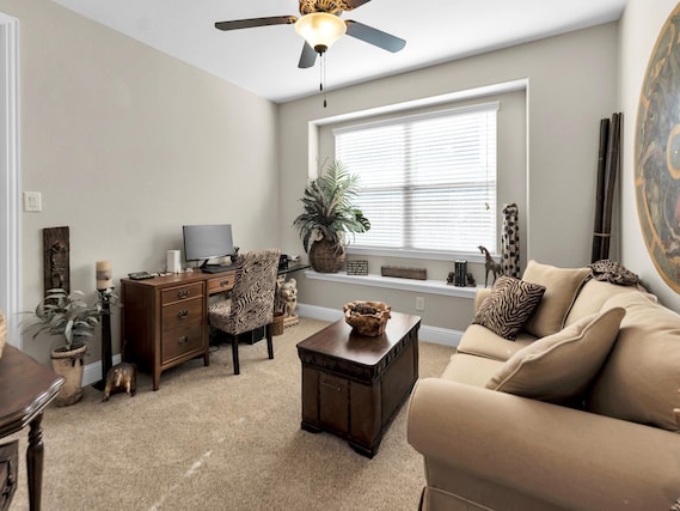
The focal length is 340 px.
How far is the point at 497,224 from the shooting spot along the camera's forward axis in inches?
137

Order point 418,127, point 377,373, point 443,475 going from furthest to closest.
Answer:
point 418,127 > point 377,373 > point 443,475

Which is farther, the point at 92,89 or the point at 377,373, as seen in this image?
the point at 92,89

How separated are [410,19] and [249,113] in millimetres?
2070

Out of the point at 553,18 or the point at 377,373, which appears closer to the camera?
the point at 377,373

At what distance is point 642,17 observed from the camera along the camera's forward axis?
2.11 m

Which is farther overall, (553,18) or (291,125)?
(291,125)

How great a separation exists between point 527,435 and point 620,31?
3.18 metres

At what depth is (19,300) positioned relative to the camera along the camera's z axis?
2.15m

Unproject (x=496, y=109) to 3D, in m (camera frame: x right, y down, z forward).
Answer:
(1.52, -1.42, 3.41)

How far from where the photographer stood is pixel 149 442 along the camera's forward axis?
6.06 feet

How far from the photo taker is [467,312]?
3385 millimetres

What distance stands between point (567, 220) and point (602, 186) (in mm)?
350

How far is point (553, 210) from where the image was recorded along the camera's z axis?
300 cm

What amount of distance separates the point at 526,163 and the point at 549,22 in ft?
3.61

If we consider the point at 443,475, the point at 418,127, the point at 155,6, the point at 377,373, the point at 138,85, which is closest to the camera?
the point at 443,475

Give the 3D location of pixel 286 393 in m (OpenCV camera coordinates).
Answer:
(-0.39, 0.98, 2.42)

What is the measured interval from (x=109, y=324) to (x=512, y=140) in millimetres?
3826

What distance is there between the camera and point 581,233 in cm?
292

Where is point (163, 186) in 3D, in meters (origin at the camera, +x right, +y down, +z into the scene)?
(-1.61, -0.63, 3.03)

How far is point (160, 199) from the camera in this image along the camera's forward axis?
302cm

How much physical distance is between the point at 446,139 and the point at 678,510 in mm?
3475

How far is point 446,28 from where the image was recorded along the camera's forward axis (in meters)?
2.76
